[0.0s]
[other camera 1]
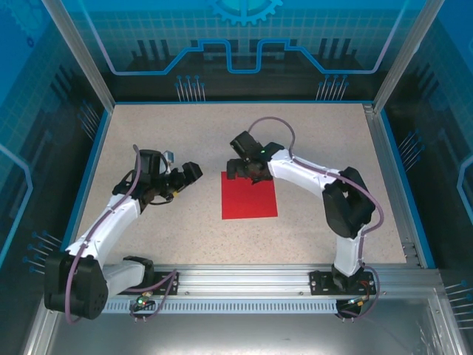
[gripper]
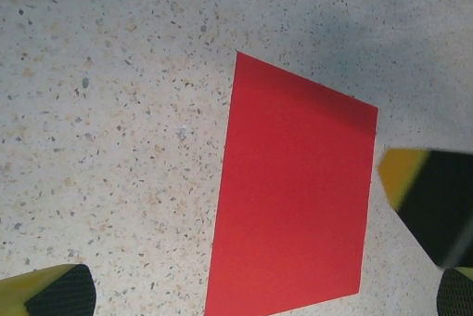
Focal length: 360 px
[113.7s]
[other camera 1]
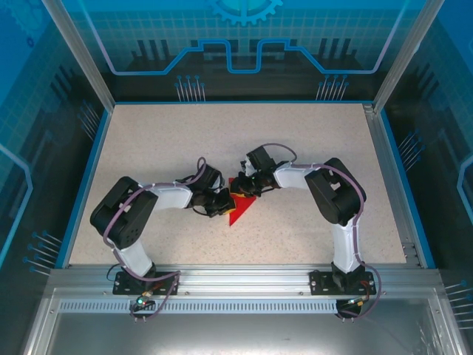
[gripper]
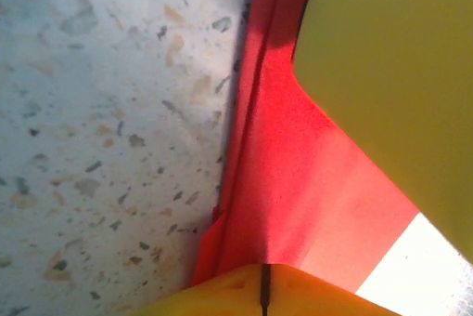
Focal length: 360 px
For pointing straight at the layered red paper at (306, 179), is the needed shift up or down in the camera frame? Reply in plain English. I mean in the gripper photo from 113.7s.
That's a move up.

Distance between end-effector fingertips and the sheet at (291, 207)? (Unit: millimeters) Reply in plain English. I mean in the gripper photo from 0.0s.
Distance is 211 mm.

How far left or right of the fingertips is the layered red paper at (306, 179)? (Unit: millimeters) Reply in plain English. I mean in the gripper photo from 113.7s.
Looks like 10 mm to the right.

